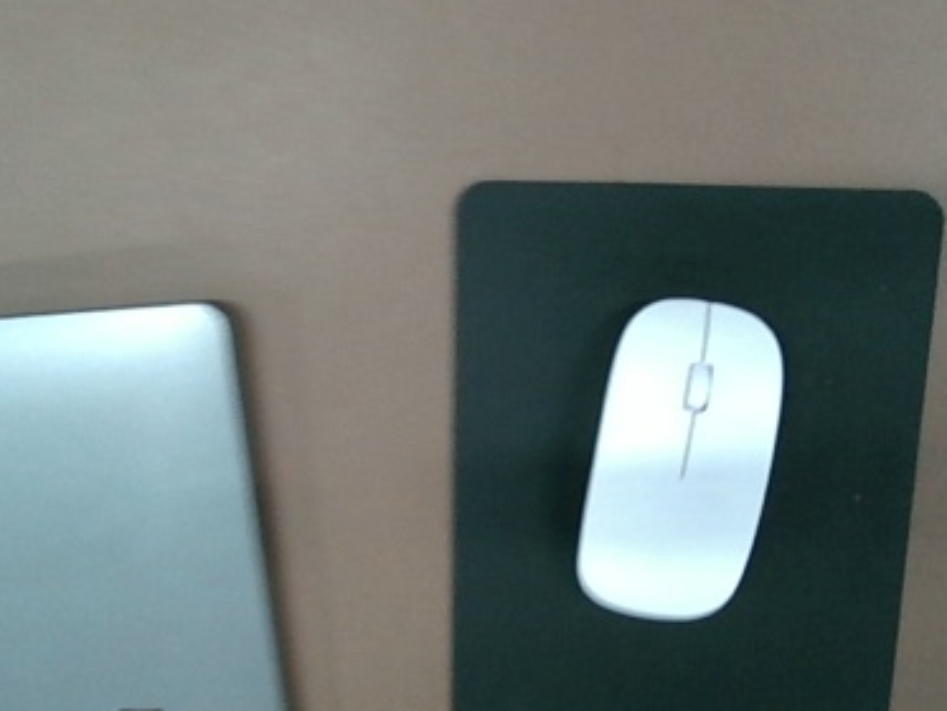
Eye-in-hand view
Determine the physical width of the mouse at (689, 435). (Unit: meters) 0.058 meters.
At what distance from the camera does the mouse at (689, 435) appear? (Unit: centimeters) 32.1 centimeters.
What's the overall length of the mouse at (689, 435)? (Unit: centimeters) 11.1 centimeters.
